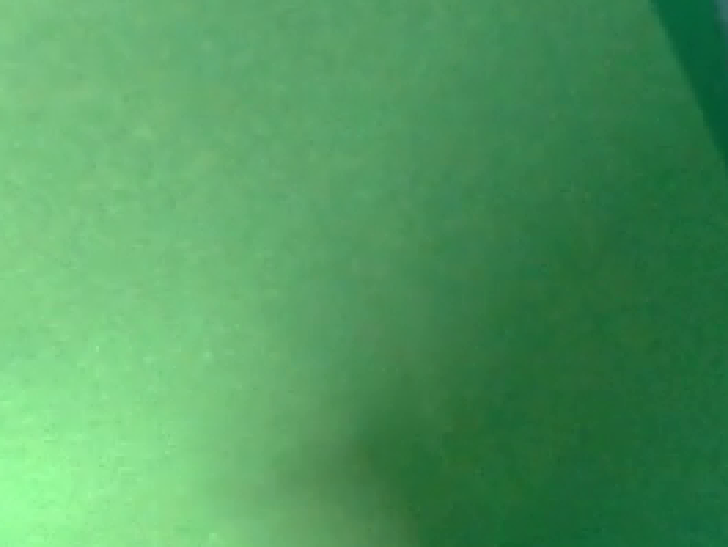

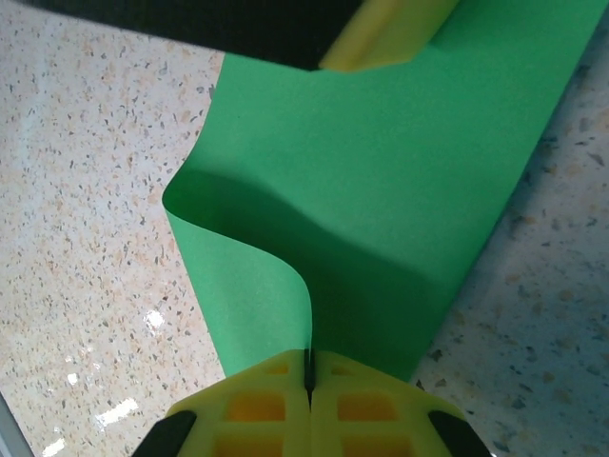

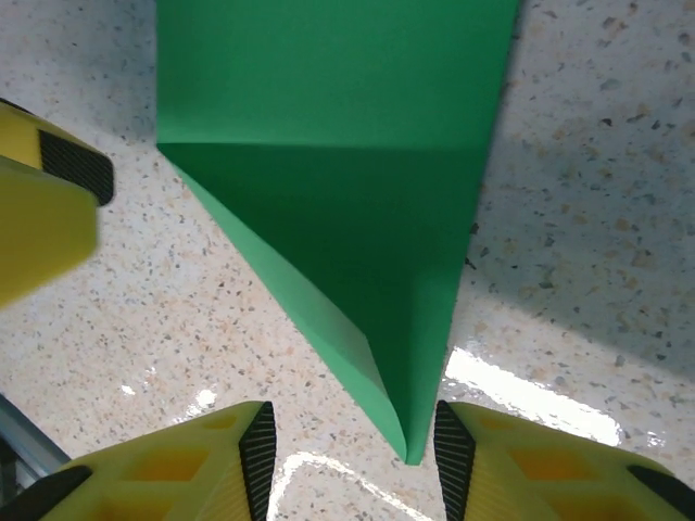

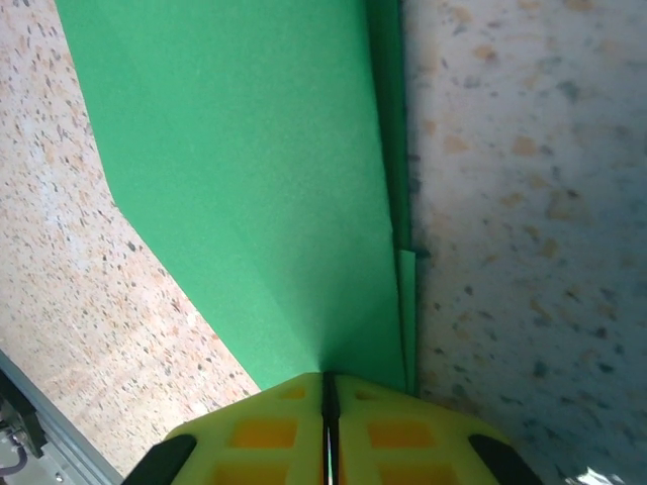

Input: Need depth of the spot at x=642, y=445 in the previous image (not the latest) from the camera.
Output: 11.1 cm
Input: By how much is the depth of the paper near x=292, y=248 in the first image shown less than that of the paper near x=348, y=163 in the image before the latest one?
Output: 5.3 cm
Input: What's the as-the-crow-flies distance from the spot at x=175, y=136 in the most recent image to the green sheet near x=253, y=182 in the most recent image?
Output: 2.5 cm
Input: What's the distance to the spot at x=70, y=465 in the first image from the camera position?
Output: 10.3 cm
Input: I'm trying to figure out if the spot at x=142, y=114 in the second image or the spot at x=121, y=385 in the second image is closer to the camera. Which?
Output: The spot at x=142, y=114 in the second image
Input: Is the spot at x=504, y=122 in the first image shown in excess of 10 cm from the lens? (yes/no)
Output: No
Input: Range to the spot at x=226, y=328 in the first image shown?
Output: 8.3 cm
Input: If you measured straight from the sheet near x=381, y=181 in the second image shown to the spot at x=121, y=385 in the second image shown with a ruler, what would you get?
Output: 15.7 cm
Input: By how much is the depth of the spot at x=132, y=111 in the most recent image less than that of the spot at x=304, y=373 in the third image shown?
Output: 6.7 cm
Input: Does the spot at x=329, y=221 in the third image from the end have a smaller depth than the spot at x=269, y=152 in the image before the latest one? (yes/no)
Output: Yes
